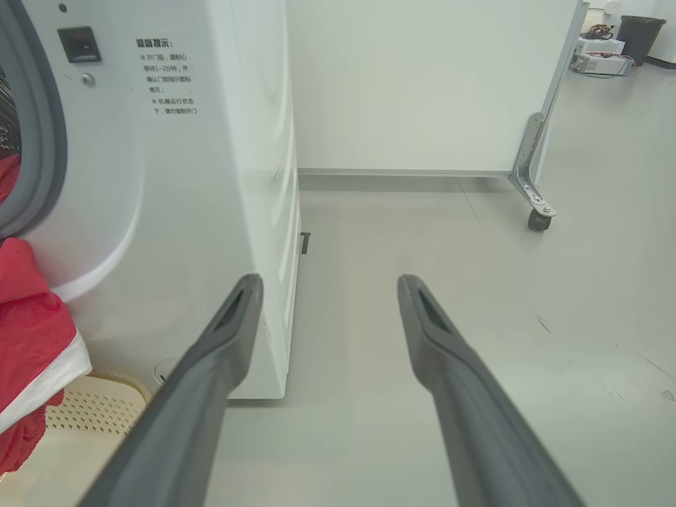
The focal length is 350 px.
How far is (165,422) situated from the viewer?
0.061 m

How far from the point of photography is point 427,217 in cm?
95.9

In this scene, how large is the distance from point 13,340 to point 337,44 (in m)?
0.820

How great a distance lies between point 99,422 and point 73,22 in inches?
18.47

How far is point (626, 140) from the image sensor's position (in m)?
1.446

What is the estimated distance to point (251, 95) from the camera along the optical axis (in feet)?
1.025

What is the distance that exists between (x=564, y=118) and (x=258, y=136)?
1.801m

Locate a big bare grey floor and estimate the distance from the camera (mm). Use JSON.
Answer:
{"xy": [605, 296], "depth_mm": 712}

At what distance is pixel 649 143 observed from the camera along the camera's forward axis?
1.427 meters

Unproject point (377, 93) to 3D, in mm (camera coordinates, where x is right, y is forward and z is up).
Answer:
(94, 875, 390)

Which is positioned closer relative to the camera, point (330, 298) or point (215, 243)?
point (215, 243)

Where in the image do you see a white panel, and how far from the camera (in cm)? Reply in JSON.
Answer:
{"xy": [429, 85], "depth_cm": 87.0}

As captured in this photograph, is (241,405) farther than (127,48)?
Yes

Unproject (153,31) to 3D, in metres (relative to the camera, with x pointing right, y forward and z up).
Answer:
(-0.114, 0.212, 0.137)

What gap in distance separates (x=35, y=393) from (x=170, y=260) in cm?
18.5

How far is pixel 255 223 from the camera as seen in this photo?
1.061ft

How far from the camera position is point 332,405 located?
0.514 metres

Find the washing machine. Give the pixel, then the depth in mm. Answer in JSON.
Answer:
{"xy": [182, 212], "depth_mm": 288}

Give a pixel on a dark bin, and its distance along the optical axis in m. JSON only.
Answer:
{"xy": [640, 32], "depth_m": 3.030}

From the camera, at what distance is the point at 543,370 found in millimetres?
573

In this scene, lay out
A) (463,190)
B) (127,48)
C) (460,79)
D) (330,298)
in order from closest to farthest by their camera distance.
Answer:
(127,48)
(330,298)
(460,79)
(463,190)

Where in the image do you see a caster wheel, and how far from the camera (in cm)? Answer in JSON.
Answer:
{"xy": [538, 219], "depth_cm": 87.9}
